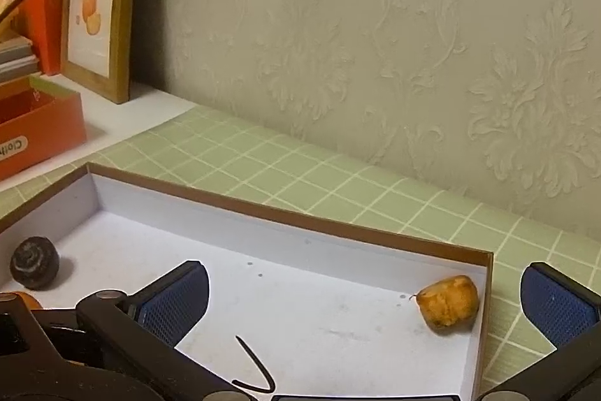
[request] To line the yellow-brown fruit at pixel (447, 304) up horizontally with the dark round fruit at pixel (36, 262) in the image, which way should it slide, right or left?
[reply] left
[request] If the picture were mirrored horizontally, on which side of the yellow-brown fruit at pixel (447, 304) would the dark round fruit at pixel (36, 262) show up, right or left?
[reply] right
